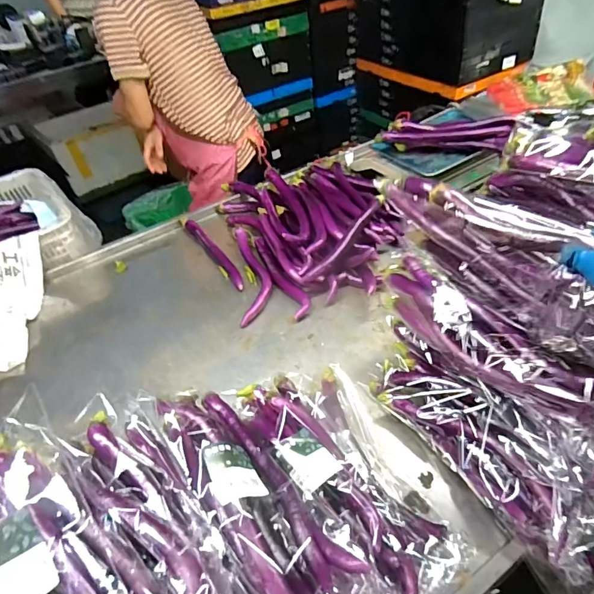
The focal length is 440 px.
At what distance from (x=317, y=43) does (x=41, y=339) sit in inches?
63.59

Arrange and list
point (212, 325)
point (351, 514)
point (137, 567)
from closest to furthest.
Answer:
point (137, 567)
point (351, 514)
point (212, 325)

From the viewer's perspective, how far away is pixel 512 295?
539mm

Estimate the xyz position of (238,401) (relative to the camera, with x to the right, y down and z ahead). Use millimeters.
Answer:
(-92, 171, 688)

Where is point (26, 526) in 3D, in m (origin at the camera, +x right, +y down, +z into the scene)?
(-0.230, 0.197, 0.363)

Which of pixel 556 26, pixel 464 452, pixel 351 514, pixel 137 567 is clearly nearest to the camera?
pixel 137 567

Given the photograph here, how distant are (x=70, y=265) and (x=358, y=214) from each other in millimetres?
693

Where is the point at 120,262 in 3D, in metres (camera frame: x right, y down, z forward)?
(-0.421, -0.071, 1.109)

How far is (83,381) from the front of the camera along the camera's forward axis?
2.676 ft

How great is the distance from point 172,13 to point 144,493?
4.216 feet

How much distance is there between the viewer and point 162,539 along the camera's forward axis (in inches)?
14.82

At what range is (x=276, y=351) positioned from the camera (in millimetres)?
836

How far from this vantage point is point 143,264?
1.10 meters

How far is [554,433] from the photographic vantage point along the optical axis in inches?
19.53

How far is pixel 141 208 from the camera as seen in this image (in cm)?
231.5

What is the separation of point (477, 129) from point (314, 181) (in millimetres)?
419

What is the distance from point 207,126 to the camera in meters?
1.41

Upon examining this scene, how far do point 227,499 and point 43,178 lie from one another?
1121mm

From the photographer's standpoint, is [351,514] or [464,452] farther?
[464,452]

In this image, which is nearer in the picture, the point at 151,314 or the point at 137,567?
the point at 137,567

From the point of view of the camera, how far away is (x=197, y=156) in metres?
1.45

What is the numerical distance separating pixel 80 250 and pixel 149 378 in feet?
1.60

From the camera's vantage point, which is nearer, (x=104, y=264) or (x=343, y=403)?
(x=343, y=403)
